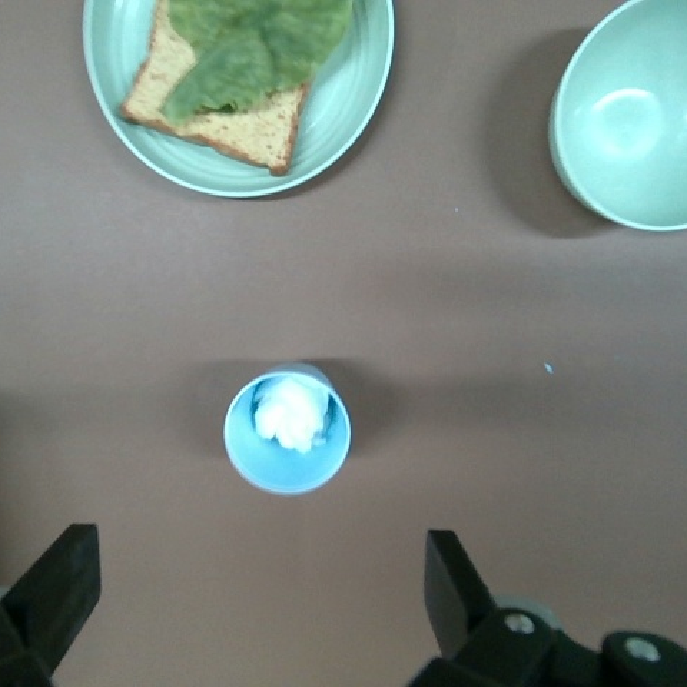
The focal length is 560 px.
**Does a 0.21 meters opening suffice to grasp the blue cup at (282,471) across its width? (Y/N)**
Y

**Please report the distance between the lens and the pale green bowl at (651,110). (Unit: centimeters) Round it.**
36

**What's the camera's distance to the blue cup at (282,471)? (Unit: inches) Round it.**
14

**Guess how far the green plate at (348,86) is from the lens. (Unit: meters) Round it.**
0.37

